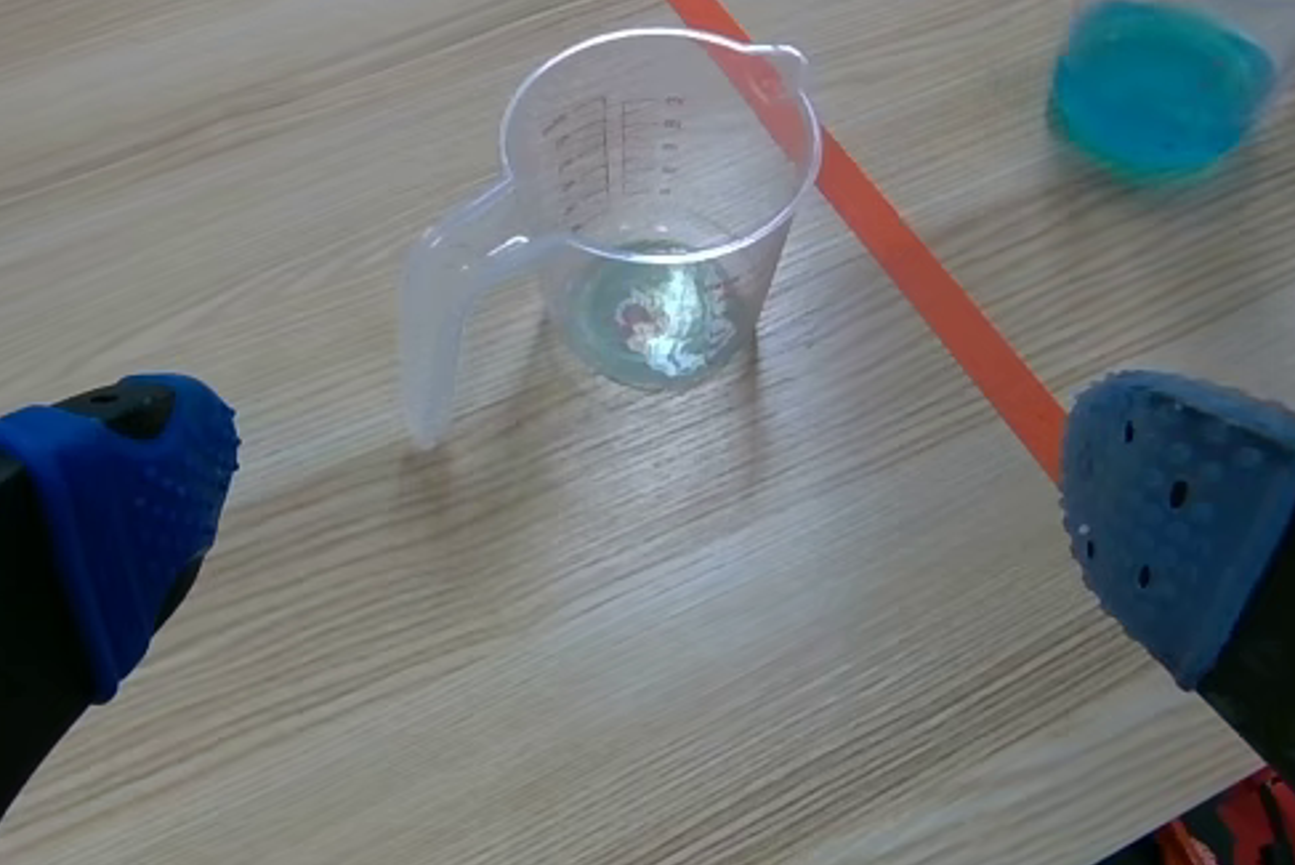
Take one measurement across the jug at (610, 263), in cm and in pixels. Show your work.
Actual size ~ 11.1 cm
Edges: (563, 55), (639, 387)
Apparent size = sqrt((639 - 563)**2 + (387 - 55)**2) = 341 px
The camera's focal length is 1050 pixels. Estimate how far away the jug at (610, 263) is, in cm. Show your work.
Depth = focal length * actual size / apparent size = 1050 * 11.1 / 341 = 34.2 cm
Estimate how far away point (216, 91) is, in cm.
45.4
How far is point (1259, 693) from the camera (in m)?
0.09
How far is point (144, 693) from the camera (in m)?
0.31
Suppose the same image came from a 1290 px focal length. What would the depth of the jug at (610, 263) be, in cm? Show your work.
Depth = focal length * actual size / apparent size = 1290 * 11.1 / 341 = 42.0 cm
